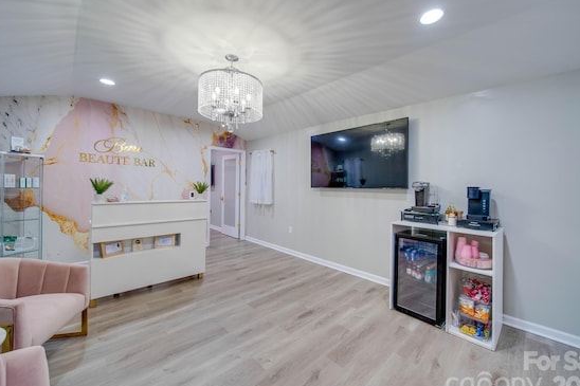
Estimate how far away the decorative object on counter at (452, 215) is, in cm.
246.1
